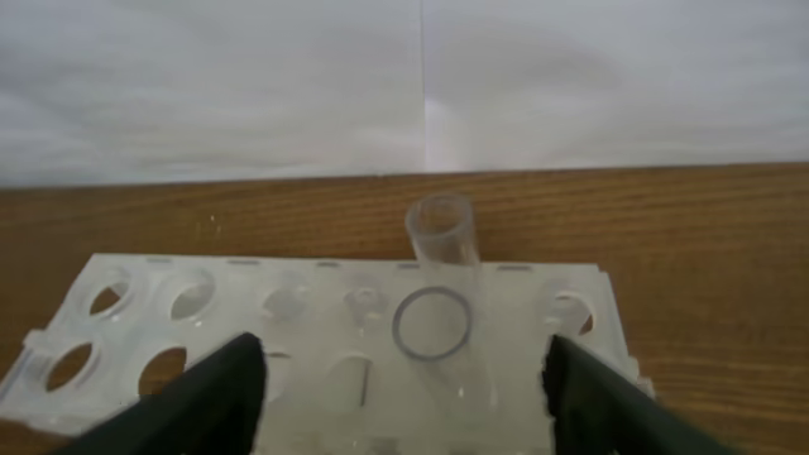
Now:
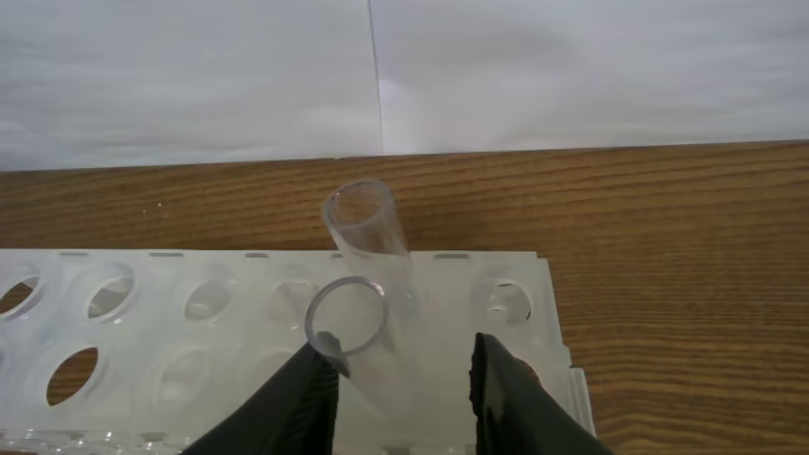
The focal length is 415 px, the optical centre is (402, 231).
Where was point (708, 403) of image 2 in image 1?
[766, 426]
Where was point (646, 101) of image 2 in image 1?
[688, 122]
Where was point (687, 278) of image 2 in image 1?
[736, 298]
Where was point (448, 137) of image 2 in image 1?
[489, 156]
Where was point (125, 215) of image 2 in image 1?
[180, 228]
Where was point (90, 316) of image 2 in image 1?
[173, 318]
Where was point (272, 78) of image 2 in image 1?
[324, 100]
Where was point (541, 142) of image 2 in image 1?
[581, 161]
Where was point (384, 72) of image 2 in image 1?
[431, 94]
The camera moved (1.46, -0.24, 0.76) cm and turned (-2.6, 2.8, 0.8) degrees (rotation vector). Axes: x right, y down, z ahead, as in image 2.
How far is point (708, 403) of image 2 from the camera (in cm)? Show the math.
Same point in image 1: (766, 426)
Lens distortion: small
Corrected for the turn = (766, 426) rotated by (2.6, -2.8, -0.8) degrees = (728, 392)
Disparity in x = 728 - 708 = 20 px
Pixels from centre = 728 - 402 = 326 px
Depth = (focal length · move right - pixels from centre · move ahead) / disparity = (415 · 1.46 - 326 · 0.76) / 20 = (605.9 - 247.76) / 20 = 358.14 / 20 = 17.9 cm
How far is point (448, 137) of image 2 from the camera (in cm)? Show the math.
Same point in image 1: (489, 156)
Lens distortion: small
Corrected for the turn = (489, 156) rotated by (2.6, -2.8, -0.8) degrees = (468, 136)
Disparity in x = 468 - 448 = 20 px
Pixels from centre = 468 - 402 = 66 px
Depth = (focal length · move right - pixels from centre · move ahead) / disparity = (415 · 1.46 - 66 · 0.76) / 20 = (605.9 - 50.16) / 20 = 555.74 / 20 = 27.8 cm
